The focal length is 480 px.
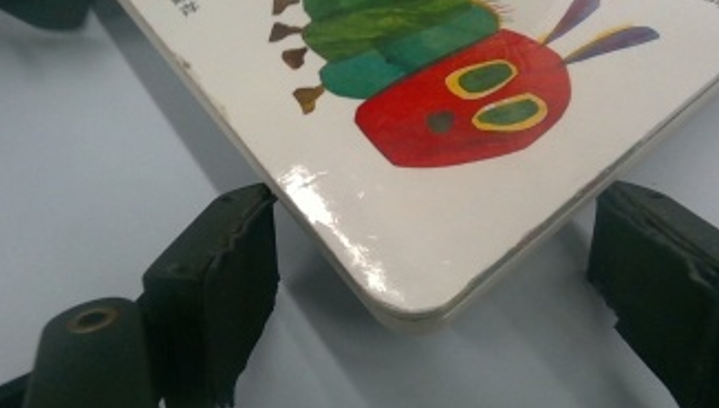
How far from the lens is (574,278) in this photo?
101 millimetres

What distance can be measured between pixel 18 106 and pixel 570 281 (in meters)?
0.160

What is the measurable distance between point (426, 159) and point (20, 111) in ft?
0.421

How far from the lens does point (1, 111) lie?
148 millimetres

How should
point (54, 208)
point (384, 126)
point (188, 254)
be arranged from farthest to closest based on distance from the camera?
point (54, 208), point (384, 126), point (188, 254)

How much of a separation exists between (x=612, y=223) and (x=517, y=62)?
3.8 cm

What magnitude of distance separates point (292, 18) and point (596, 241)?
0.255ft

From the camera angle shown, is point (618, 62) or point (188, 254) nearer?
point (188, 254)

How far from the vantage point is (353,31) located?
0.102 m

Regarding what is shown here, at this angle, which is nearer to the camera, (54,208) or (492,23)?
(492,23)

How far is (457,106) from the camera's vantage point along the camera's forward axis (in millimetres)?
91

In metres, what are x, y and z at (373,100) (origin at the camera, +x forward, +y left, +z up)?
(0.093, -0.003, 0.020)

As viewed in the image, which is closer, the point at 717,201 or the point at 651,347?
the point at 651,347

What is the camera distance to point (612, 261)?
3.11 inches

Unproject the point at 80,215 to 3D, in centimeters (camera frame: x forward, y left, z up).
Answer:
(12.7, 7.1, -0.3)

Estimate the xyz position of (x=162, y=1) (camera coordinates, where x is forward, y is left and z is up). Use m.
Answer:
(0.114, 0.046, 0.048)

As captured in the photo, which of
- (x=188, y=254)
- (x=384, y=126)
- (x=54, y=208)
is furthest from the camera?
(x=54, y=208)

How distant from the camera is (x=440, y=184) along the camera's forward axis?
0.275ft

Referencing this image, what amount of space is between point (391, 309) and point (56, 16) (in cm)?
13.8

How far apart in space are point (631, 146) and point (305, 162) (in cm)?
6.0

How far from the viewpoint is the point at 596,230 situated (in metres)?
0.082

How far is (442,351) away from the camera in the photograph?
0.099m

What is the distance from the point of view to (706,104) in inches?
4.50
